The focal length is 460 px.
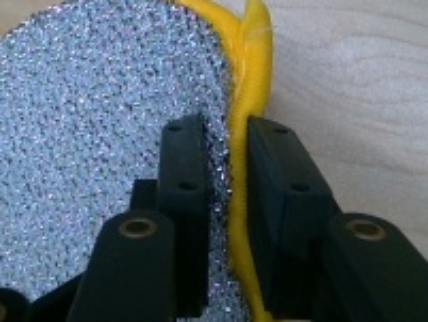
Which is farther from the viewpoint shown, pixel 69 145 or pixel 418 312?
pixel 69 145

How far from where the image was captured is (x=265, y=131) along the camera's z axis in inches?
3.73

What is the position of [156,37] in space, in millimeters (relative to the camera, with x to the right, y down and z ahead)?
(-13, -27, 99)

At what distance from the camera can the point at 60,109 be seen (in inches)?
4.02

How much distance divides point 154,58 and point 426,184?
0.085m

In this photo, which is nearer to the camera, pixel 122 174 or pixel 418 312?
pixel 418 312

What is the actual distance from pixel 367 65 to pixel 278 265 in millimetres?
86

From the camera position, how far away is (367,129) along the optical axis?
0.138 metres

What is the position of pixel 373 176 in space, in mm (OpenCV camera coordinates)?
(46, 4, 136)

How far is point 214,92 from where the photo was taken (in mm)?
98

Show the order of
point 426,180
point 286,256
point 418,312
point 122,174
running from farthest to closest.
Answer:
1. point 426,180
2. point 122,174
3. point 286,256
4. point 418,312

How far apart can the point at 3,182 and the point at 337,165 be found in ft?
0.299

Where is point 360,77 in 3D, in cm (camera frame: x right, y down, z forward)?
(4.4, -2.5, 14.0)

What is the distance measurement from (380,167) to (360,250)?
7.4cm

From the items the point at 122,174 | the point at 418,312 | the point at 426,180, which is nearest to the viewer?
the point at 418,312

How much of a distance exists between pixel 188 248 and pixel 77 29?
0.061 metres

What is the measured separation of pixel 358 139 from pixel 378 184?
0.55 inches

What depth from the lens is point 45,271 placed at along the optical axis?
0.098 metres

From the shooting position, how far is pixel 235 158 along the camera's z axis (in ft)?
0.320

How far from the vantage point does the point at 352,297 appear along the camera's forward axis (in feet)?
0.207

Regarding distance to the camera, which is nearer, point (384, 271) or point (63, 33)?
point (384, 271)

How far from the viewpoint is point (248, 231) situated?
9.4 cm

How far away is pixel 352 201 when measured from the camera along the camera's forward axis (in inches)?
5.35
